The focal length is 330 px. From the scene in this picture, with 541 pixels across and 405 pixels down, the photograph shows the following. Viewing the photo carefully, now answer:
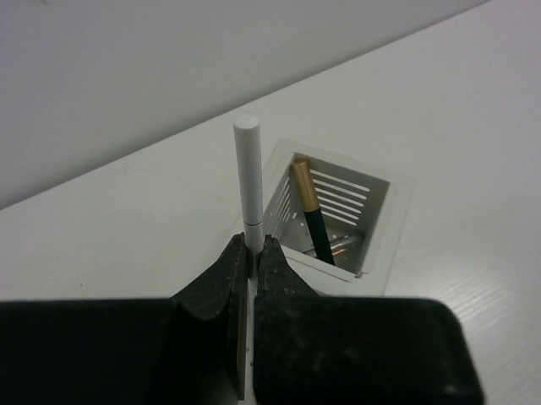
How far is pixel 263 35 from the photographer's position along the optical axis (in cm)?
40.1

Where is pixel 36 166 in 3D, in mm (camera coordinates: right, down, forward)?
(-286, -44, 396)

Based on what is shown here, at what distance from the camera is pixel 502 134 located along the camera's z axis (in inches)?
15.92

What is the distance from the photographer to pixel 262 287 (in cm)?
8.9

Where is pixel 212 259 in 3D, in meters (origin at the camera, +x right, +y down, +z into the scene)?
(-0.066, 0.061, 0.356)

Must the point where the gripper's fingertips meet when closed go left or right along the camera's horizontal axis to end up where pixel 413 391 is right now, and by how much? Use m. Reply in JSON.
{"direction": "right", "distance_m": 0.019}

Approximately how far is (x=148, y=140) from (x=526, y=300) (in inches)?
18.28

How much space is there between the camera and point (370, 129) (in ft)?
1.390

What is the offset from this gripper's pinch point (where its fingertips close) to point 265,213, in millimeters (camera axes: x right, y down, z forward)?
(1, -11, 85)

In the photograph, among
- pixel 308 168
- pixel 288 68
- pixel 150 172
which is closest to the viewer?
pixel 308 168

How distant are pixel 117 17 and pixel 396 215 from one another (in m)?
0.311

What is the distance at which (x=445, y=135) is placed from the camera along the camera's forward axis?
41.0 centimetres

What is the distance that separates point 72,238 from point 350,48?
45.1 centimetres

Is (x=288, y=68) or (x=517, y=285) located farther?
(x=288, y=68)

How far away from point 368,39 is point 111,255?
45.5 centimetres

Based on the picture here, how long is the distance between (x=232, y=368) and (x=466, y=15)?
0.636 metres

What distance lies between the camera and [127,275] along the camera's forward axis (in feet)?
1.164

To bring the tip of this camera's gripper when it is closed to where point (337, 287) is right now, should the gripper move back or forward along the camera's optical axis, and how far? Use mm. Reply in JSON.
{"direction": "forward", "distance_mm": 54}

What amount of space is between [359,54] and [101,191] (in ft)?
1.365

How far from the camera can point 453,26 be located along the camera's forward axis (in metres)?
0.508

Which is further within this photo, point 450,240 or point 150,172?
point 150,172

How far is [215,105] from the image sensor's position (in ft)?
1.484

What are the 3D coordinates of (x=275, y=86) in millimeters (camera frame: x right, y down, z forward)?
(2, -167, 474)

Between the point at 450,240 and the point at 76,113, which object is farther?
the point at 76,113

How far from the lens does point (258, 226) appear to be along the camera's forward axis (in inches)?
4.77

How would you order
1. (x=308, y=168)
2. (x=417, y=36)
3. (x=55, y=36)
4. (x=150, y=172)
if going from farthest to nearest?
(x=417, y=36) → (x=150, y=172) → (x=55, y=36) → (x=308, y=168)

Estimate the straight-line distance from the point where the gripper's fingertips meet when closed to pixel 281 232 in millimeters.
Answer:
163
